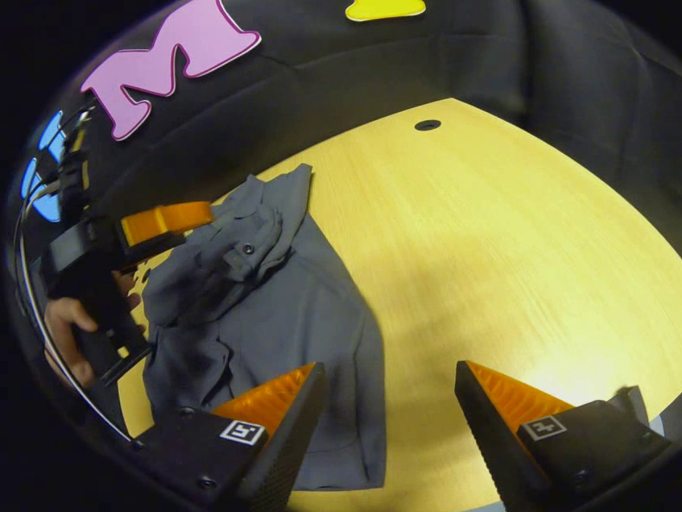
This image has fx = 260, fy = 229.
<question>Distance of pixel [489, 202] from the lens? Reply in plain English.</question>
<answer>The estimated depth of pixel [489, 202] from the camera is 0.270 metres.</answer>
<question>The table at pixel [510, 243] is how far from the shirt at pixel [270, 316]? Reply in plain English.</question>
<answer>Taking depth into account, the shirt at pixel [270, 316] and the table at pixel [510, 243] are 0.296 metres apart.</answer>
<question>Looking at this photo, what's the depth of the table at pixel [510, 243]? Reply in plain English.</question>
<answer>The camera is separated from the table at pixel [510, 243] by 0.227 metres.</answer>
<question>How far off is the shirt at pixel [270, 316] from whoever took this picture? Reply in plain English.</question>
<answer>The shirt at pixel [270, 316] has a depth from the camera of 0.307 metres.</answer>
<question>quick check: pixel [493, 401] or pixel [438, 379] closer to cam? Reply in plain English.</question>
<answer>Between pixel [493, 401] and pixel [438, 379], the lens is nearest to pixel [493, 401].</answer>
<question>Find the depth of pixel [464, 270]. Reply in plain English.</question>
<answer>From where the picture was taken, pixel [464, 270] is about 0.236 metres away.</answer>
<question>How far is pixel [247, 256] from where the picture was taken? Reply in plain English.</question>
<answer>In camera coordinates, pixel [247, 256] has a depth of 0.318 metres.</answer>
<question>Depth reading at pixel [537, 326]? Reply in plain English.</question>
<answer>In camera coordinates, pixel [537, 326] has a depth of 0.168 metres.</answer>
